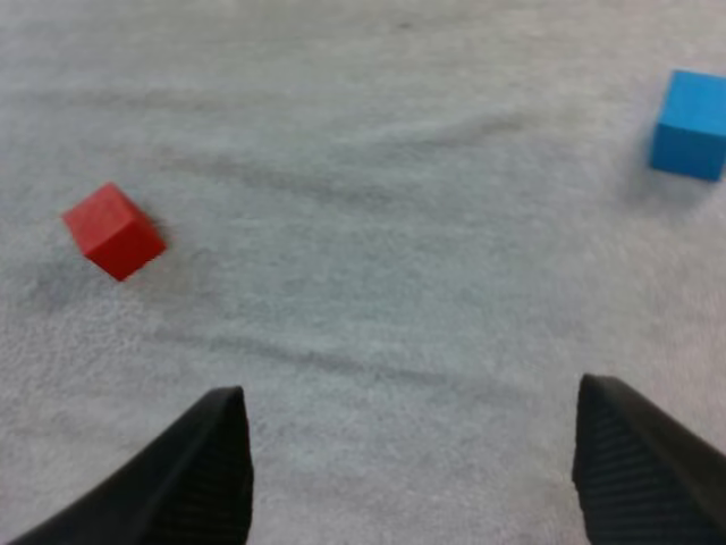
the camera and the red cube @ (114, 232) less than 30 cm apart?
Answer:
nope
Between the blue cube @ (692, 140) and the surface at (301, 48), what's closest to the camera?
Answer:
blue cube @ (692, 140)
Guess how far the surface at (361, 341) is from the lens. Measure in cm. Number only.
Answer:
40.3
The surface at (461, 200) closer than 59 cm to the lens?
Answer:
yep
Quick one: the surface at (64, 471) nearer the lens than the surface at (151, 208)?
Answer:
yep
